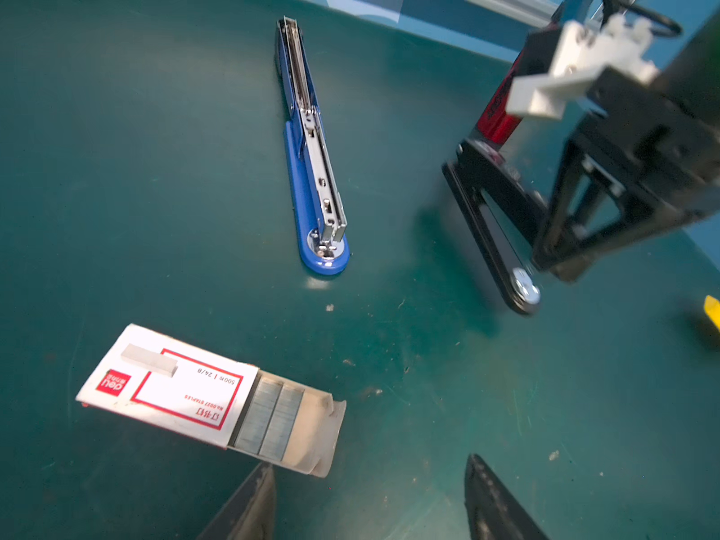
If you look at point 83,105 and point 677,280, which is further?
point 677,280

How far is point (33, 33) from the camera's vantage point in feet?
0.824

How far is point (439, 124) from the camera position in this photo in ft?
1.267

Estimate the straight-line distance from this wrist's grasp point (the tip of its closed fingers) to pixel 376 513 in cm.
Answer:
9.1

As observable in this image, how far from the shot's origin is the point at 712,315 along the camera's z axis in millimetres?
336

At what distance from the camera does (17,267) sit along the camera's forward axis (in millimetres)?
163

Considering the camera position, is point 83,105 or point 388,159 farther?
point 388,159

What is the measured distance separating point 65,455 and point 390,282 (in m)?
0.195

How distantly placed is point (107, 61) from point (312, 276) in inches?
9.30

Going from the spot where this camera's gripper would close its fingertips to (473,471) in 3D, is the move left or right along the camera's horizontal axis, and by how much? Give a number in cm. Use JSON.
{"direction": "right", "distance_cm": 2.9}

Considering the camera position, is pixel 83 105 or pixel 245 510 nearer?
pixel 245 510

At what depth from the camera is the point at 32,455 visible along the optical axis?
0.126 metres

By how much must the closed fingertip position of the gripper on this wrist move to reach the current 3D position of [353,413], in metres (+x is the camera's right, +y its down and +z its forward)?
(-0.006, 0.024, 0.087)

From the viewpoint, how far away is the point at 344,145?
30.3 cm

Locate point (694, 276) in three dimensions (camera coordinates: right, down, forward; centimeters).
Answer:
(46.7, 0.9, 40.8)

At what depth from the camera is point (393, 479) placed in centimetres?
16.4

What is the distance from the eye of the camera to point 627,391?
10.08 inches

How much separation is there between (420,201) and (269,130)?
5.89 inches

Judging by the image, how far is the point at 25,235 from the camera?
173 mm

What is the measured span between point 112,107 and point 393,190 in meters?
0.226

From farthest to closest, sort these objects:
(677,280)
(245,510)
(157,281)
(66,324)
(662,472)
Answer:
(677,280) > (662,472) > (157,281) > (66,324) > (245,510)

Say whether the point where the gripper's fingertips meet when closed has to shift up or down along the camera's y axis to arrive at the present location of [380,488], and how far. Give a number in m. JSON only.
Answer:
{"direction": "down", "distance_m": 0.056}

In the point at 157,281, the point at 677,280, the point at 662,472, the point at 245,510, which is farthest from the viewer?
the point at 677,280

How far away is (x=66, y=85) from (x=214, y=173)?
118 mm

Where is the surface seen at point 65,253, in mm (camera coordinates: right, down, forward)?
(-164, -9, 175)

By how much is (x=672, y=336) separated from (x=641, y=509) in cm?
20.6

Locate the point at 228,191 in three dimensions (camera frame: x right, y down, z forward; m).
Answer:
(-0.097, -0.053, 0.231)
